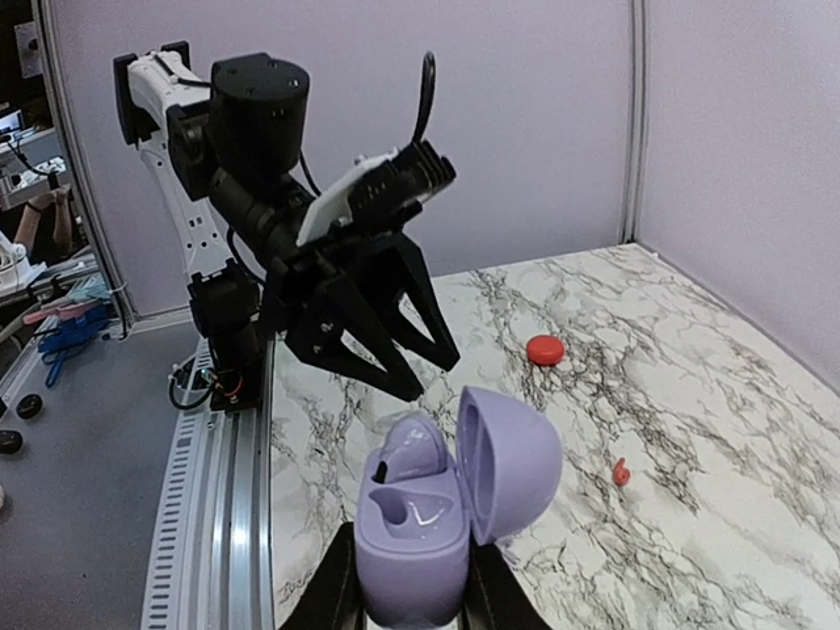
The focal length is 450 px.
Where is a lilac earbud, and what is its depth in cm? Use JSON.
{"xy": [415, 453], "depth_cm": 9.2}
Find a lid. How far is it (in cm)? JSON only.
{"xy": [508, 446], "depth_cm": 7.3}
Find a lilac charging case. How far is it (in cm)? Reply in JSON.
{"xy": [415, 524], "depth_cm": 7.7}
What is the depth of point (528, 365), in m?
0.55
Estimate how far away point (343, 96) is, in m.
0.66
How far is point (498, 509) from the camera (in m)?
0.07
